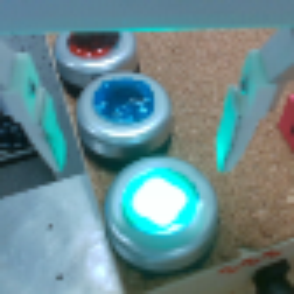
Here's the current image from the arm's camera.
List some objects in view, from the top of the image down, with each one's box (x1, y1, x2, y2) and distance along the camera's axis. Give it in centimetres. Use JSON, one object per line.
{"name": "round silver push light", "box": [56, 32, 136, 88], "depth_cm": 28.7}
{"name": "round silver push light", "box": [77, 74, 172, 161], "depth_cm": 24.9}
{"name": "black plastic part", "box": [0, 112, 35, 164], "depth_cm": 168.7}
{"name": "round silver push light", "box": [105, 158, 217, 273], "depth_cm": 20.5}
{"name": "metal plate", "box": [0, 175, 122, 294], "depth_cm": 70.7}
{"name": "black plastic part", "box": [252, 259, 294, 294], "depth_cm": 27.7}

